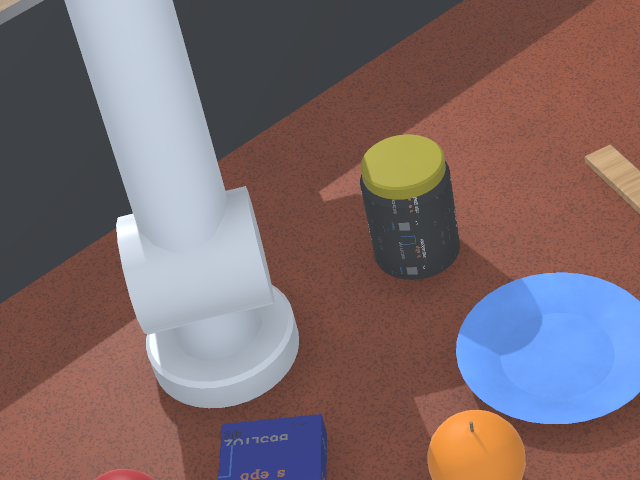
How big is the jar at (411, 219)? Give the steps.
Actual span ≈ 13.3 cm
Endpoints: (397, 135), (421, 278)
Apparent span = √((421 − 397)² + (278 − 135)²) = 145 px
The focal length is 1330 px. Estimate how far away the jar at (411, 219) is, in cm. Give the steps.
Depth = focal length × actual span / apparent span = 1330 × 13.3 / 145 = 122.0 cm
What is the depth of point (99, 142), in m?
1.359
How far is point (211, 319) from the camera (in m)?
1.119
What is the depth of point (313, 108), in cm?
144.4
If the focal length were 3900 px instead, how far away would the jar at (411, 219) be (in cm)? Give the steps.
Depth = focal length × actual span / apparent span = 3900 × 13.3 / 145 = 357.7 cm
